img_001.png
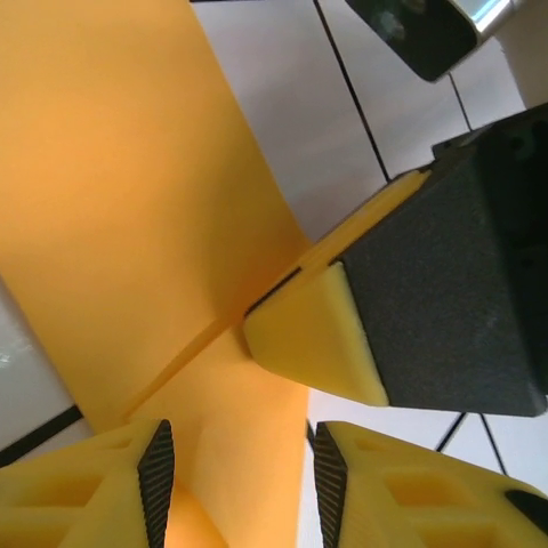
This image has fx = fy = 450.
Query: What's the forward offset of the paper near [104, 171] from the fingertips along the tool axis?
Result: It's 54 mm.
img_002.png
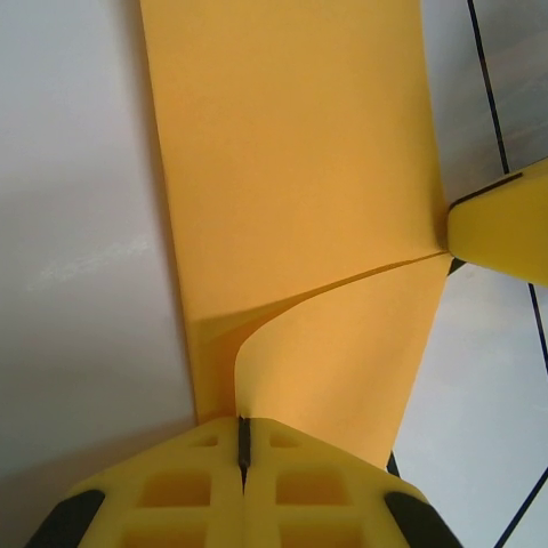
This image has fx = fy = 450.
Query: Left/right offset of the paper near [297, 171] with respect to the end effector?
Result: Roughly 13 mm to the right for the paper near [297, 171].
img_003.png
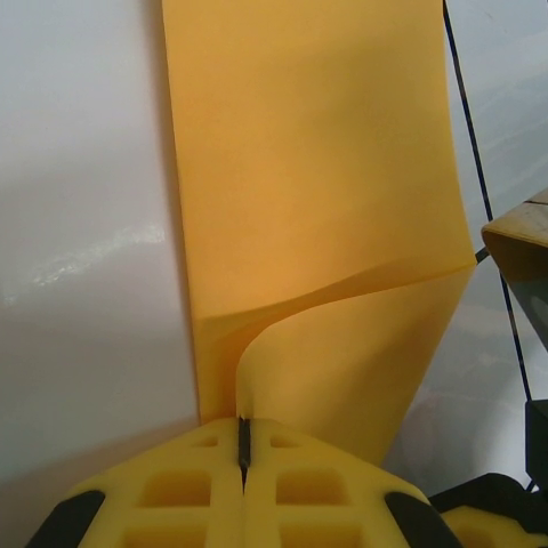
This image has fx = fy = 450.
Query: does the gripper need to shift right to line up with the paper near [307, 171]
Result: yes
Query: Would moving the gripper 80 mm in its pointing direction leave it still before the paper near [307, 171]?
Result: no
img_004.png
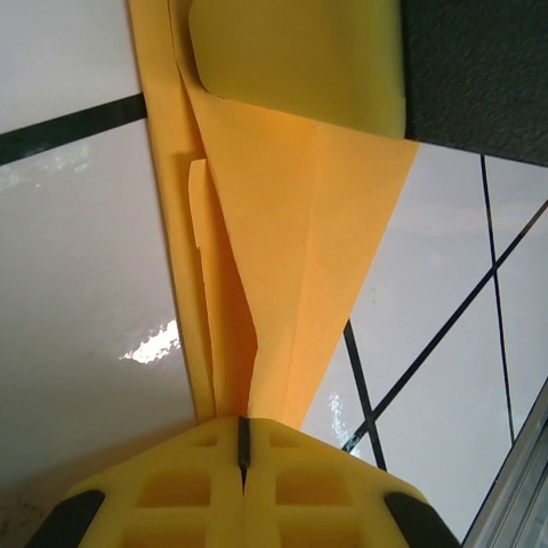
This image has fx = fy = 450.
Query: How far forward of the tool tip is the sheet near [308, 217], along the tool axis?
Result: 31 mm ahead.
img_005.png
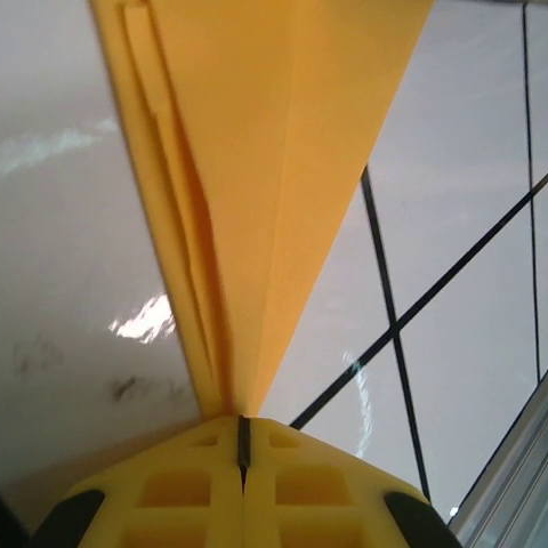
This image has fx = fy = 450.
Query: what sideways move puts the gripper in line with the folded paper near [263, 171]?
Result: Best guess: 3 mm to the right.
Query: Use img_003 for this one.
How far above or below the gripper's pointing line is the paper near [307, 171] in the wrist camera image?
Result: Offset is 47 mm up.
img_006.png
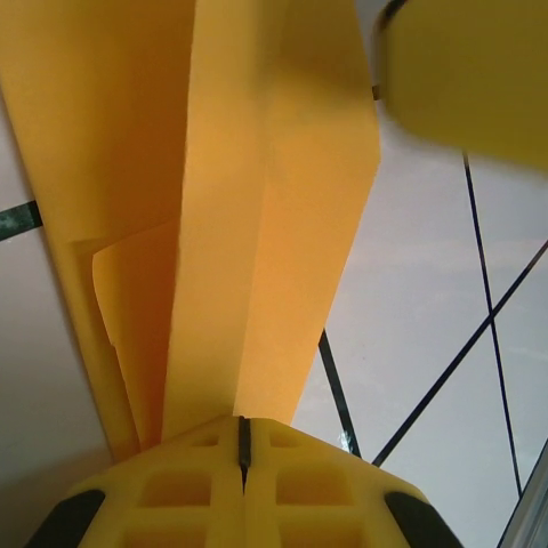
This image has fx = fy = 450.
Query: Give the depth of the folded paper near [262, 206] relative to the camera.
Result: Estimated at 93 mm.
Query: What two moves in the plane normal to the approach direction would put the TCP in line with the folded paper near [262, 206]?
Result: Shift 3 mm to the right and 44 mm up.
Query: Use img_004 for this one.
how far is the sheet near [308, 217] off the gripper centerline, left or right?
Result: About 15 mm to the right, I think.
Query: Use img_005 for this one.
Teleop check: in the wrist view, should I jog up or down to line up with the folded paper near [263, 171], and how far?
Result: Target offset 51 mm up.
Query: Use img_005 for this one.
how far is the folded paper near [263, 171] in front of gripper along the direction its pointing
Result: Estimated 19 mm.
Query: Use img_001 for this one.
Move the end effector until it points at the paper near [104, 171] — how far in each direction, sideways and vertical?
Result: Move the gripper 38 mm to the left and 43 mm up.
